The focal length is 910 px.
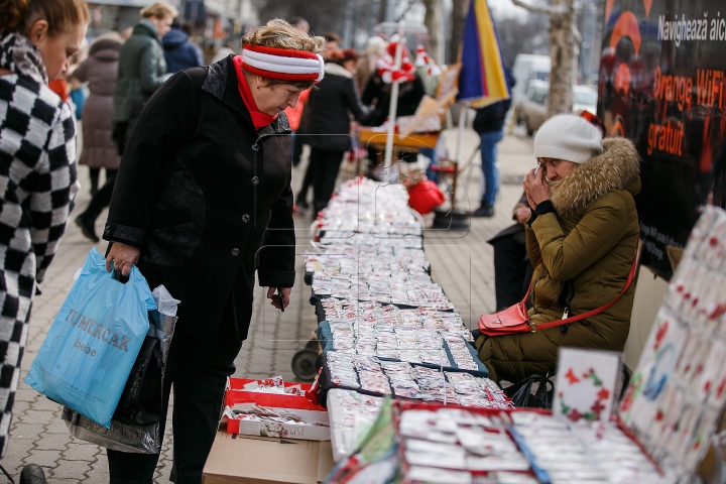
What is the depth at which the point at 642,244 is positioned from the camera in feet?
17.4

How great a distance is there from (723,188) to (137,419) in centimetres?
276

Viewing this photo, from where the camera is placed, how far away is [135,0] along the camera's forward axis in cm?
3272

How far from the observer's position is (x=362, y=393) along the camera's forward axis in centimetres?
309

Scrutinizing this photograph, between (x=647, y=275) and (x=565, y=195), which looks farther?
(x=647, y=275)

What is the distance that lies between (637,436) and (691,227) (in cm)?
278

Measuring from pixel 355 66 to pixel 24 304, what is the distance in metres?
8.53

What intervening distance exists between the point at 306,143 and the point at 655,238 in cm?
618

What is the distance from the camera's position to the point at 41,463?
394 cm

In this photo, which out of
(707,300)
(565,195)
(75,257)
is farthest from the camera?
(75,257)

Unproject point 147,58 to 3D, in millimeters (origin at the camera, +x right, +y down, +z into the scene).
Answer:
(-2064, -1754, 8734)

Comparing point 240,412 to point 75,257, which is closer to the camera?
point 240,412

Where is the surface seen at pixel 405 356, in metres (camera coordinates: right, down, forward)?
(0.17, 0.46, 3.64)

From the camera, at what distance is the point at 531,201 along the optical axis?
405cm

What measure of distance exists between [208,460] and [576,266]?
1730mm

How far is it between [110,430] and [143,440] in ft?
0.38

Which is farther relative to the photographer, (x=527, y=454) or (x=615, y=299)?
(x=615, y=299)

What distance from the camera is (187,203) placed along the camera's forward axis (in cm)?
309

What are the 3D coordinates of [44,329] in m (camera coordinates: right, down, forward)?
(-2.05, 0.56, 5.87)

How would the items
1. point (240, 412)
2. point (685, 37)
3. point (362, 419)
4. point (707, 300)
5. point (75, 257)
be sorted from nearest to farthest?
point (707, 300), point (362, 419), point (240, 412), point (685, 37), point (75, 257)

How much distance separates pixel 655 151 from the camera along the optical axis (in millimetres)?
5102

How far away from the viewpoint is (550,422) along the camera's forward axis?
204 centimetres

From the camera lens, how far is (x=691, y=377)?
73.2 inches
